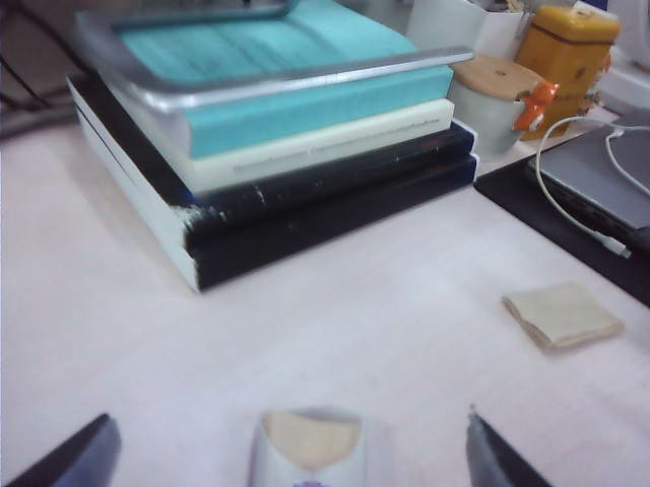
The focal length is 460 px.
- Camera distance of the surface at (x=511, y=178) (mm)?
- ~455 millimeters
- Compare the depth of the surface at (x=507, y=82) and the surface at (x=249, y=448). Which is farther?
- the surface at (x=507, y=82)
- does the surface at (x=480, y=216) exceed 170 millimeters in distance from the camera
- yes
